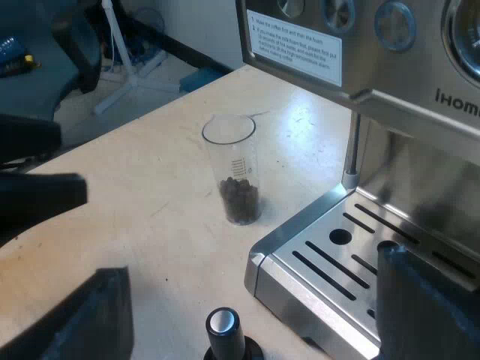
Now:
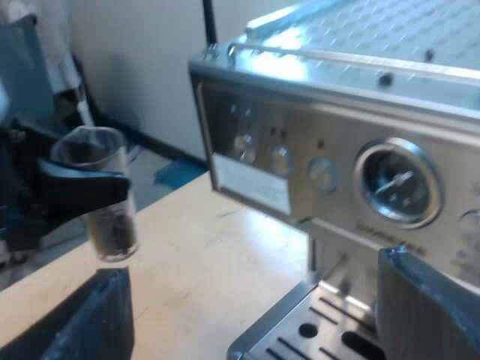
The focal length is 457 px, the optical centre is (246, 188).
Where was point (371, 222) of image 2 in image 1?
[457, 90]
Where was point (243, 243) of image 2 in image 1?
[271, 145]
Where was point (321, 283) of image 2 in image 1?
[358, 189]
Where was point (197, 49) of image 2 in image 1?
out of view
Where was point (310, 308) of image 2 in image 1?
[344, 214]
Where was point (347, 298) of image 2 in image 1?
[386, 206]
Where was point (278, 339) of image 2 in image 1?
[306, 243]
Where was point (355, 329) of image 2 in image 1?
[392, 238]
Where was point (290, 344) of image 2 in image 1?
[319, 249]
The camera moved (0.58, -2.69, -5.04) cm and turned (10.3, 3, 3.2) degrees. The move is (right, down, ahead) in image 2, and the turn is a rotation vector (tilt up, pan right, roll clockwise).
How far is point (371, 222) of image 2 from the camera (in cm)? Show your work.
Match in image 1: (457, 90)
Lens distortion: small
With the camera's turn undone = (457, 90) rotated by (-10.3, -3, -3.2) degrees = (421, 164)
Disparity in y = 164 - 222 = -58 px
Pixels from centre = 164 - 188 = -24 px
Depth = (focal length × move down - pixels from centre × move ahead) / disparity = (457 × (-2.69) - (-24) × (-5.04)) / (-58) = (-1229.33 - 120.96) / (-58) = -1350.29 / (-58) = 23.3 cm
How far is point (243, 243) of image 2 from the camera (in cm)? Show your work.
Match in image 1: (271, 145)
Lens distortion: small
With the camera's turn undone = (271, 145) rotated by (-10.3, -3, -3.2) degrees = (247, 227)
Disparity in y = 227 - 243 = -16 px
Pixels from centre = 227 - 188 = 39 px
Depth = (focal length × move down - pixels from centre × move ahead) / disparity = (457 × (-2.69) - 39 × (-5.04)) / (-16) = (-1229.33 - (-196.56)) / (-16) = -1032.77 / (-16) = 64.5 cm
